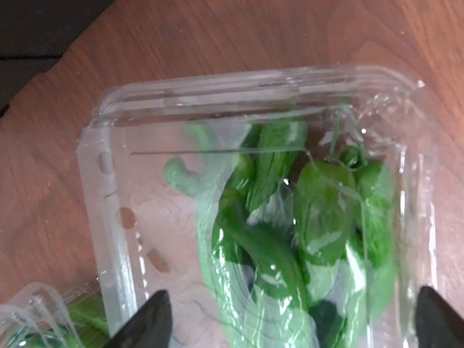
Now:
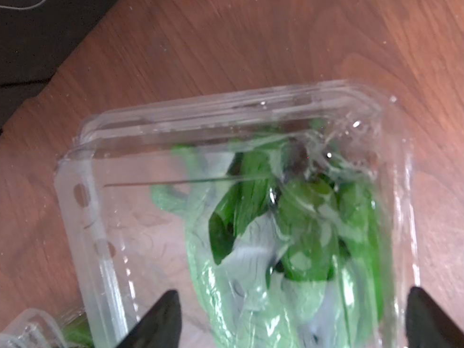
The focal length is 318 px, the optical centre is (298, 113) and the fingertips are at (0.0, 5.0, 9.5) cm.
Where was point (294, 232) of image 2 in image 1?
[312, 212]
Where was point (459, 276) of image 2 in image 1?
out of view
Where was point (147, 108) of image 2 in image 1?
[169, 82]
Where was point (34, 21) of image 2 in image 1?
out of view
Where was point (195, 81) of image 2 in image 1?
[210, 63]
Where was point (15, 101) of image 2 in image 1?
[26, 75]
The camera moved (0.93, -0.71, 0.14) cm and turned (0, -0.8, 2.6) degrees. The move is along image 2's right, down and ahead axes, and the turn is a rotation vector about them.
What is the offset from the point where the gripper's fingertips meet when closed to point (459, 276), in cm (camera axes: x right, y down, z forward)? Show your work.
Same point in image 1: out of view, so can't triangulate
Estimated depth ≈ 15.7 cm
Right of the camera ≈ 8.0 cm
Down from the camera ≈ 7.6 cm
Offset = (right, down, depth) - fingertips = (8.0, 7.6, 15.7) - (0.0, 5.0, 9.5) = (8.0, 2.6, 6.2) cm
Between the fingers? no
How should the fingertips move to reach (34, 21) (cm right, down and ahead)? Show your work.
Same point in image 1: out of view, so can't triangulate
Estimated depth ≈ 14.5 cm
Right of the camera ≈ -12.1 cm
Down from the camera ≈ -3.9 cm
Offset = (right, down, depth) - fingertips = (-12.1, -3.9, 14.5) - (0.0, 5.0, 9.5) = (-12.1, -8.9, 5.0) cm
Between the fingers? no
